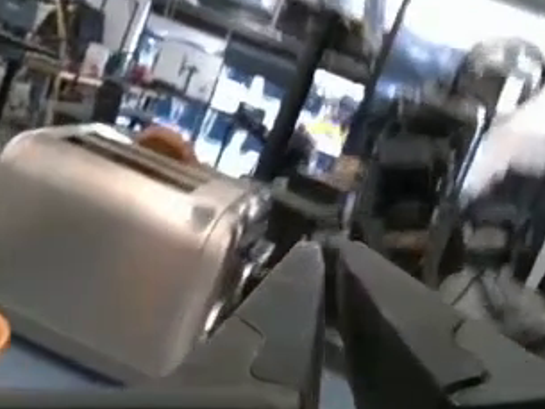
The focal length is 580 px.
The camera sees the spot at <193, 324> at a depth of 0.52 m.
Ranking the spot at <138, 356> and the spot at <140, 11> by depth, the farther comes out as the spot at <140, 11>.
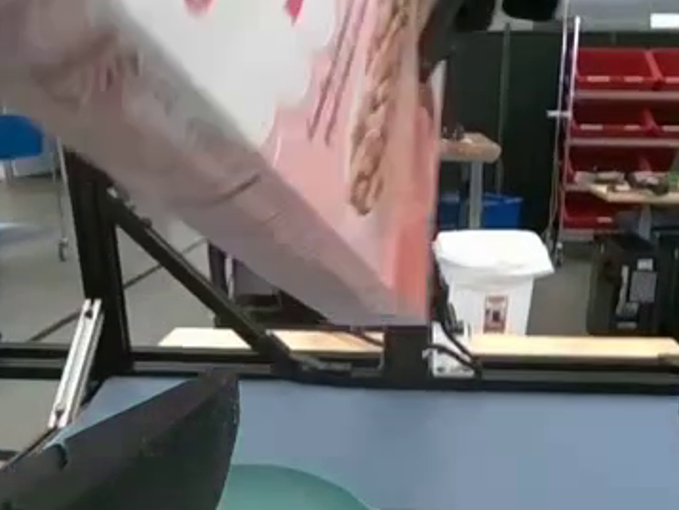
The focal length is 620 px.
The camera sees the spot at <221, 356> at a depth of 0.79 m.
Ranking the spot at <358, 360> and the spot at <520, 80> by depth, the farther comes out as the spot at <520, 80>.
